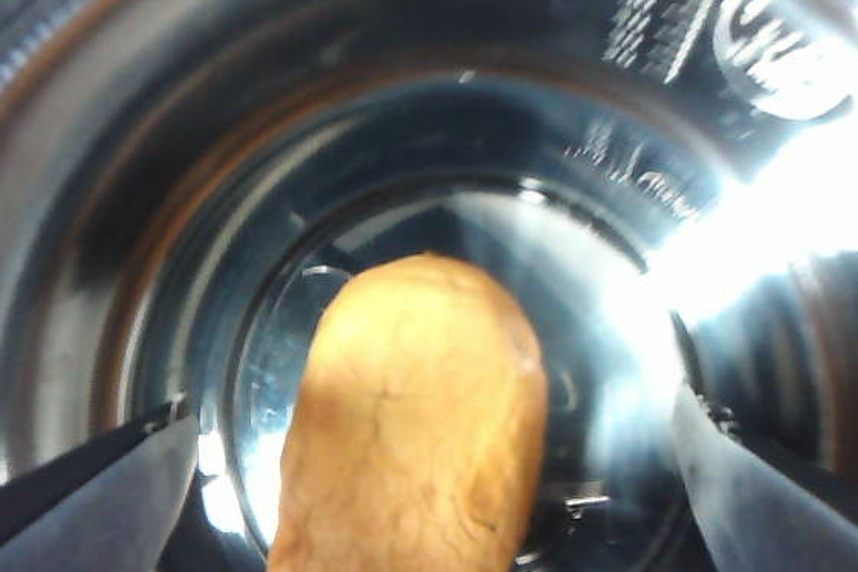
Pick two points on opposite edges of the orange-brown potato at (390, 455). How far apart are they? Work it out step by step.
Actual span ≈ 4.9 cm
Edge pixels: (285, 441), (538, 476)
Span in the image = √((538 − 285)² + (476 − 441)²) = 255 px
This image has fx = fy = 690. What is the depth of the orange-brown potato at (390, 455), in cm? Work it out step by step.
Depth = focal length × actual span ÷ span in the image = 690 × 4.9 ÷ 255 = 13.3 cm
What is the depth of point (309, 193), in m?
0.199
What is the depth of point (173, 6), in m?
0.142
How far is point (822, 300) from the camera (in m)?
0.160
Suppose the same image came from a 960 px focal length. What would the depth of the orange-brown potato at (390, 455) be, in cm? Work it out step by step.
Depth = focal length × actual span ÷ span in the image = 960 × 4.9 ÷ 255 = 18.4 cm
